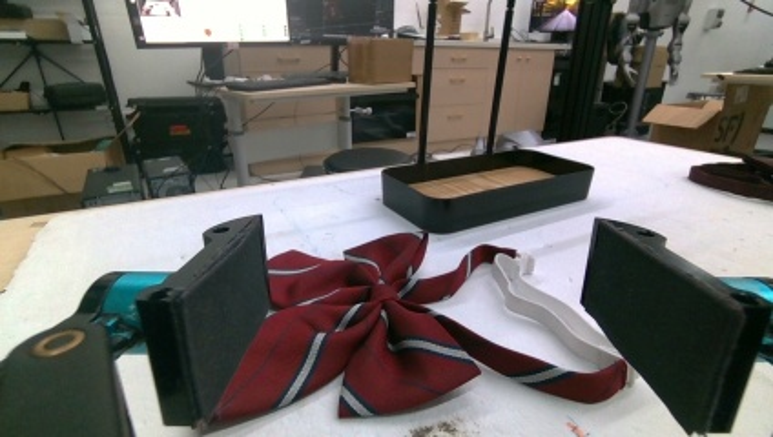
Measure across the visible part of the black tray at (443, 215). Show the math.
Actual size ≈ 20.0 cm
Edges: (385, 204), (591, 176)
Size in the image = √((591 - 385)² + (204 - 176)²) = 208 px
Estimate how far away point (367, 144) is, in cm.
301.2
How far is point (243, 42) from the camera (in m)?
1.593
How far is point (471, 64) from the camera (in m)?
2.892
